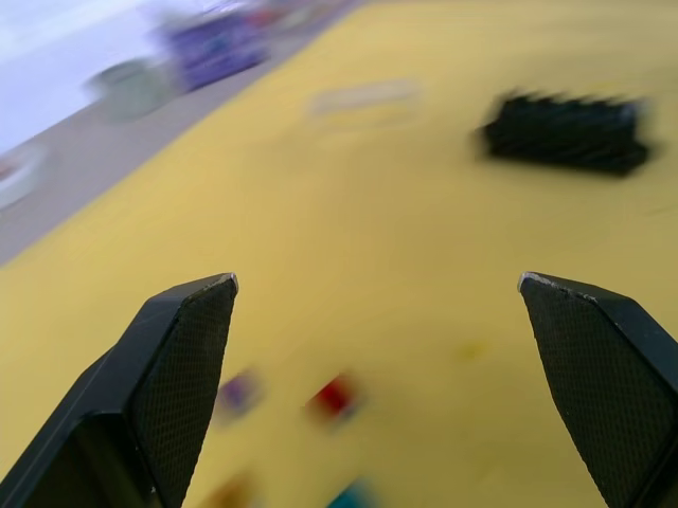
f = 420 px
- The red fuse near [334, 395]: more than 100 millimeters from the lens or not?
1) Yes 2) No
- 1) Yes
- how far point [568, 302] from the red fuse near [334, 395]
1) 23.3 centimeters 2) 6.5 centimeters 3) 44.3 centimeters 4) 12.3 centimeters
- 4) 12.3 centimeters
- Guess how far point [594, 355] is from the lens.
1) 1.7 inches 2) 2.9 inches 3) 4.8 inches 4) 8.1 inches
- 2) 2.9 inches
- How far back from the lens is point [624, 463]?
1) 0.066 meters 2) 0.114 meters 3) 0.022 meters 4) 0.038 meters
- 1) 0.066 meters
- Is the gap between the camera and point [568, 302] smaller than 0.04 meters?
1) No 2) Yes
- 1) No
